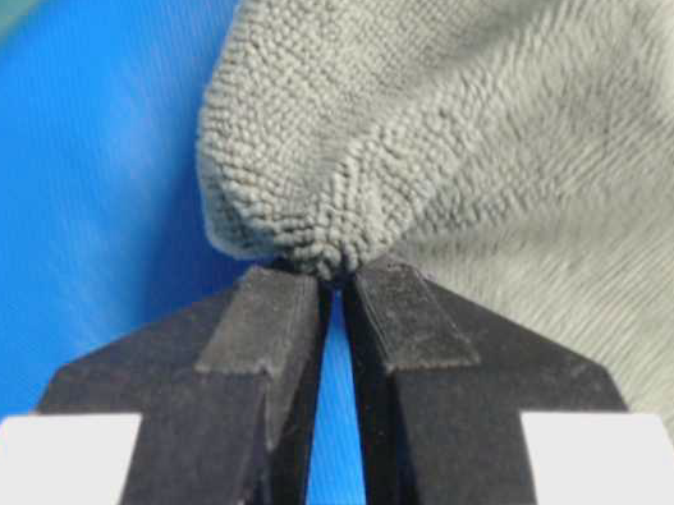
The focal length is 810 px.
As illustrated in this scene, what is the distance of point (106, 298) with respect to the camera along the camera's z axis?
149mm

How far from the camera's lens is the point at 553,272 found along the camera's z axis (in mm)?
166

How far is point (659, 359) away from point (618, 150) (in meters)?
0.04

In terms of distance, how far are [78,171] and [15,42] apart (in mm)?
30

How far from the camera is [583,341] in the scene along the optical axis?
0.17 metres

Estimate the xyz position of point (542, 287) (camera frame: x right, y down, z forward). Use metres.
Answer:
(0.042, 0.007, 0.165)

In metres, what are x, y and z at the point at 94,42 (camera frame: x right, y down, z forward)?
(-0.048, -0.041, 0.158)

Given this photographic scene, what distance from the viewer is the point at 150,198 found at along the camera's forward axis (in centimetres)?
15.3

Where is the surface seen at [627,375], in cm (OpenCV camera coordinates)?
(5.9, 2.5, 16.6)

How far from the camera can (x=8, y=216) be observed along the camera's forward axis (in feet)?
0.49

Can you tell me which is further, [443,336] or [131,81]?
[131,81]

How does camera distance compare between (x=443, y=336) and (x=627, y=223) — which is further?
(x=627, y=223)

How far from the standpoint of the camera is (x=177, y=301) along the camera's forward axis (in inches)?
5.93

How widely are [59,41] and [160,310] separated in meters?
0.06

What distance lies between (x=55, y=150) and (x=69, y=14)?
2.8 cm

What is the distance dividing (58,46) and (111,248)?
0.04 metres

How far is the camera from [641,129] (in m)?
0.17

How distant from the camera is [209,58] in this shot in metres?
0.16

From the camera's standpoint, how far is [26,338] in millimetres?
146
